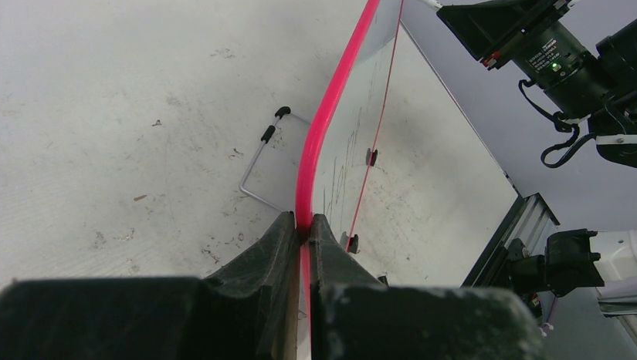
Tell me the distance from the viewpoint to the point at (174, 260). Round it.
13 inches
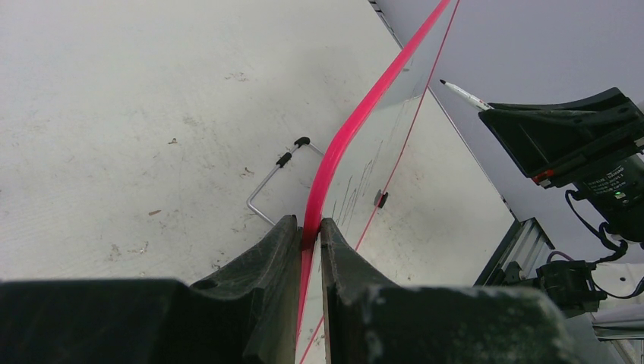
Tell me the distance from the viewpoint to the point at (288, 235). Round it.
5 inches
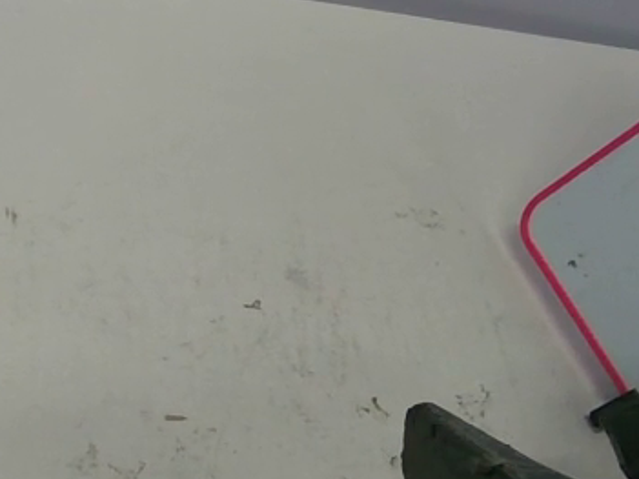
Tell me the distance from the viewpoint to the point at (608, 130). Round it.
28 inches
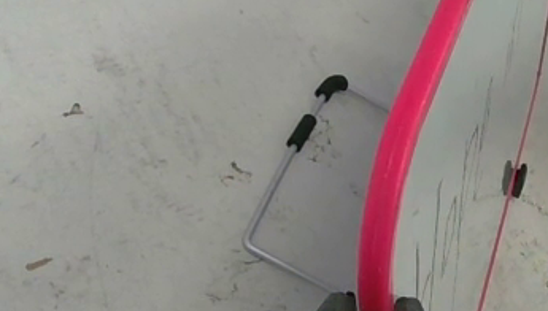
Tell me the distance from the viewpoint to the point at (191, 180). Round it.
16 inches
